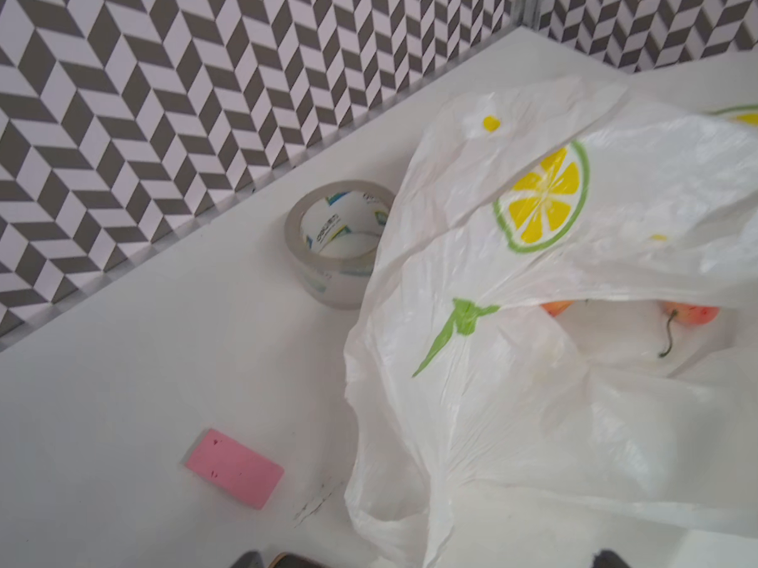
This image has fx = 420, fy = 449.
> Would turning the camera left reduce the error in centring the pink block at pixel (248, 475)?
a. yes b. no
a
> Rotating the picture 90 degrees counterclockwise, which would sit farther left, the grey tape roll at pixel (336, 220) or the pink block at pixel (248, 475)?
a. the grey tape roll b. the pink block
a
